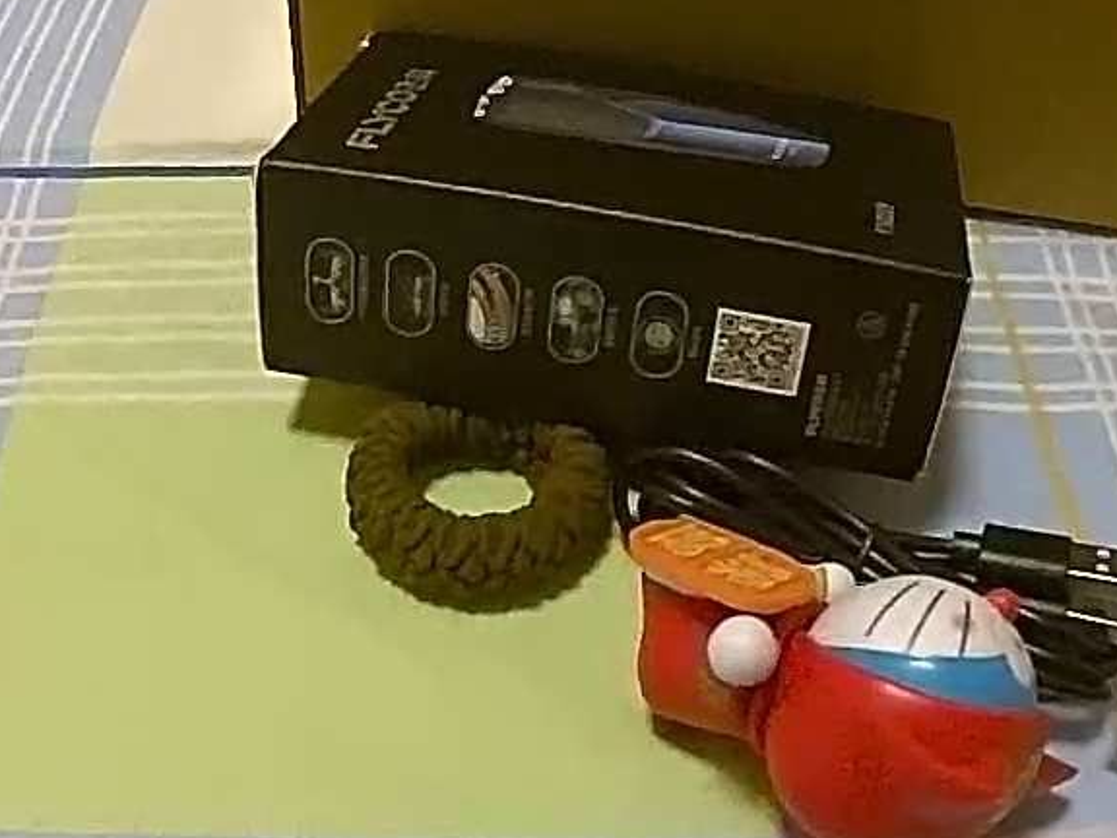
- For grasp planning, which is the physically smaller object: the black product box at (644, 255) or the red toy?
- the red toy
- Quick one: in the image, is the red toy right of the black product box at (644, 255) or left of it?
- right
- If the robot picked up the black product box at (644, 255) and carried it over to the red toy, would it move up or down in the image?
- down
